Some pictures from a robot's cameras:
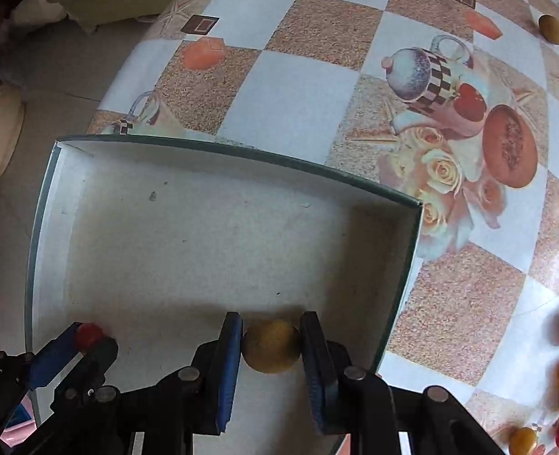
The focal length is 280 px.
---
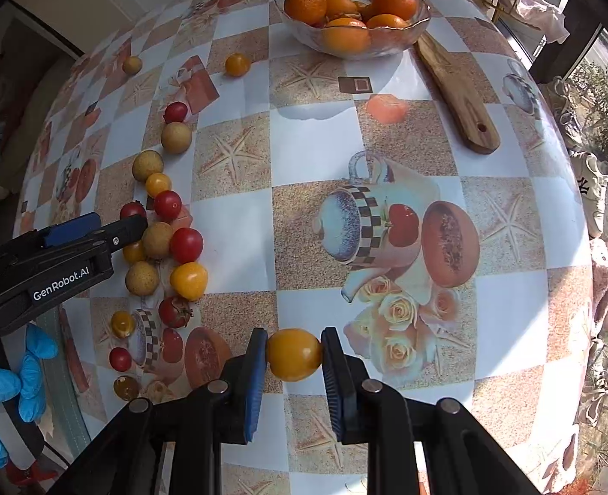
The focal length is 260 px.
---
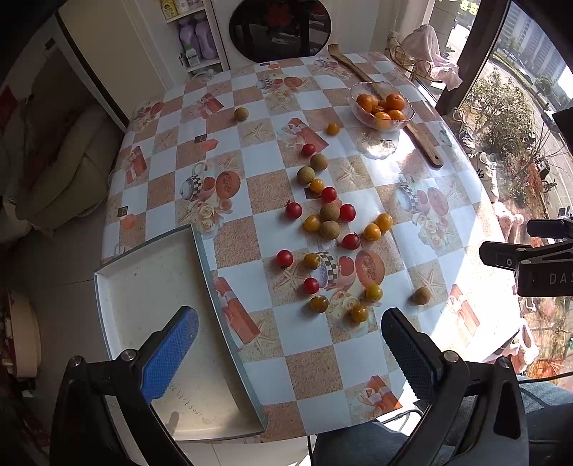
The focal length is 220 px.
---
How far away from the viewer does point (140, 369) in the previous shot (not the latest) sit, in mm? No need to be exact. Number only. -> 163
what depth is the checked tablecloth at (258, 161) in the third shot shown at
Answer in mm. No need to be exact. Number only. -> 333
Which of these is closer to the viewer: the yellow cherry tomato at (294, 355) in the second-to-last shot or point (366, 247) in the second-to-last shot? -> yellow cherry tomato at (294, 355) in the second-to-last shot
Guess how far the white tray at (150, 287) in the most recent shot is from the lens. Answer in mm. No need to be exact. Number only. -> 279
